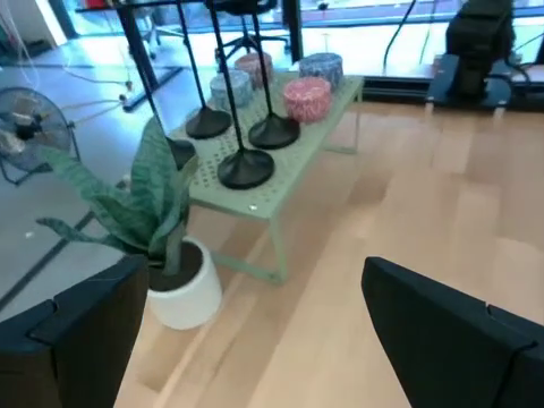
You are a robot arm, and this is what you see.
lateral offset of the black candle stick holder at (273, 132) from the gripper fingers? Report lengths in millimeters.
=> 57mm to the right
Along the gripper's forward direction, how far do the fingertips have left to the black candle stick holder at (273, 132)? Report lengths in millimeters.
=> roughly 375mm
